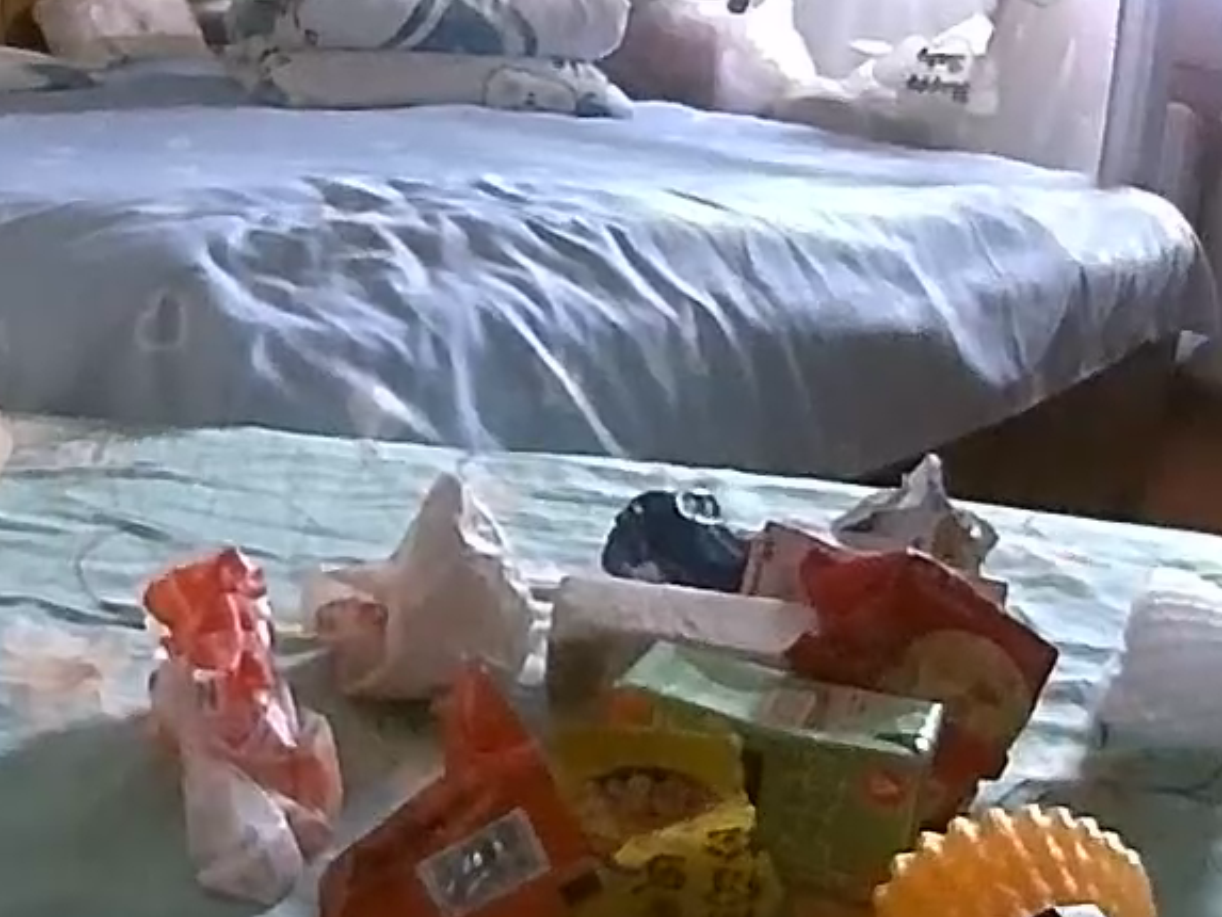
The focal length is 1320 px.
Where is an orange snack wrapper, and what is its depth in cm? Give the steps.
Position in the image: (480, 858)
Endpoints: (321, 892), (555, 773)
Span in the image = √((555 − 321)² + (892 − 773)²) = 263 px
Real span ≈ 5.9 cm
Depth = focal length × real span ÷ span in the image = 1320 × 5.9 ÷ 263 = 29.6 cm
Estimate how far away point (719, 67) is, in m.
2.363
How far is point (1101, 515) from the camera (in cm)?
178.1
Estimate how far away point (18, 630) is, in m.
0.433
